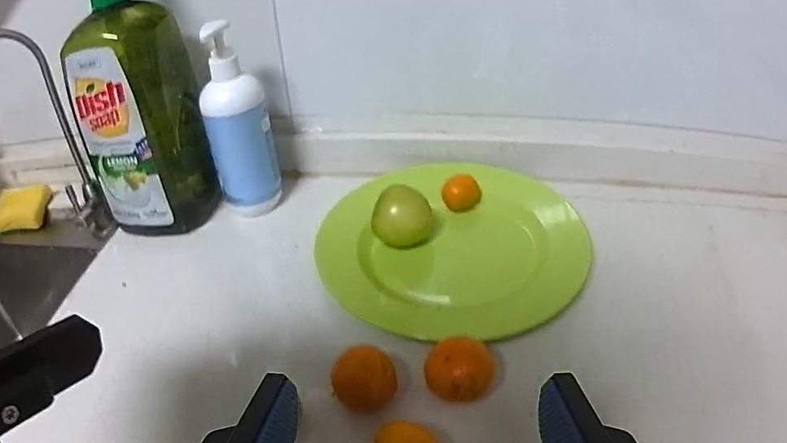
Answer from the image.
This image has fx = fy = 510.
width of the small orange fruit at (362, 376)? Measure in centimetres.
3.9
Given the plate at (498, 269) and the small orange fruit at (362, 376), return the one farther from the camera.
plate
